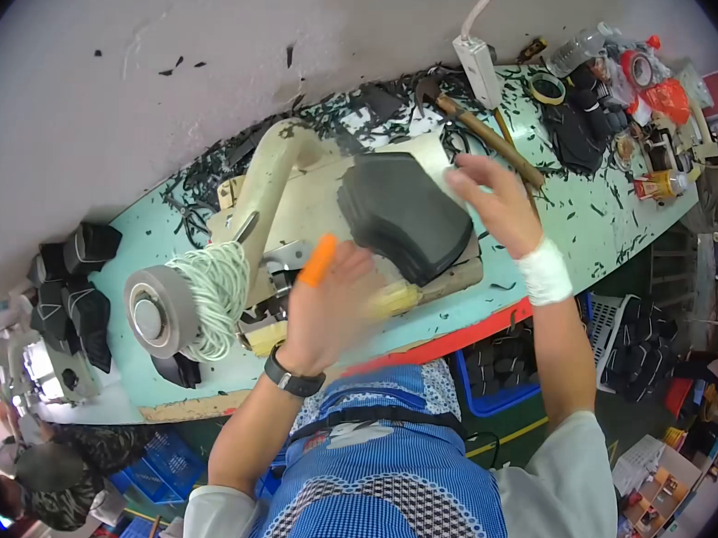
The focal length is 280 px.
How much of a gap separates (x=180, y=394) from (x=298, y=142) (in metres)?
0.632

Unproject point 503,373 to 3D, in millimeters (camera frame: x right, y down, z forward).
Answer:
(619, 446, 1029)

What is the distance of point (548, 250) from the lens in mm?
225

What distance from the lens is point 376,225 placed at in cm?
30.4

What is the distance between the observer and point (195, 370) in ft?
1.644

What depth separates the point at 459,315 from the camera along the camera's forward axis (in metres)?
0.502

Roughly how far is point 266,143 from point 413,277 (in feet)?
0.719

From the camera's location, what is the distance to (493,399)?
1.020 metres

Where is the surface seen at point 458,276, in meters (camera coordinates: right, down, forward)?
(0.128, 0.009, 0.349)

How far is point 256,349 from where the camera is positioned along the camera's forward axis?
36.8 centimetres

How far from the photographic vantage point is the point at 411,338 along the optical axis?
50.3 cm

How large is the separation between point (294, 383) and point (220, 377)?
39.2cm

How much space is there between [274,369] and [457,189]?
249mm

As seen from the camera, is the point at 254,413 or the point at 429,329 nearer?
the point at 254,413

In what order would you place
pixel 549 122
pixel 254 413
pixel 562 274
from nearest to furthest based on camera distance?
pixel 562 274 → pixel 254 413 → pixel 549 122

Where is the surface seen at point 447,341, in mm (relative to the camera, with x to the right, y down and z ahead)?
(169, 139, 507)

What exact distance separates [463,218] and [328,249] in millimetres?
151

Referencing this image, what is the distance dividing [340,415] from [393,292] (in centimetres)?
19.1

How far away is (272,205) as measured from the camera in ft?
0.805

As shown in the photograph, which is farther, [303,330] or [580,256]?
[580,256]

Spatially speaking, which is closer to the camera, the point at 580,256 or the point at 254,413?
the point at 254,413

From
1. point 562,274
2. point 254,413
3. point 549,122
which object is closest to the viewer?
point 562,274

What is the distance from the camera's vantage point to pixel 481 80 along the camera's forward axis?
1.226 feet
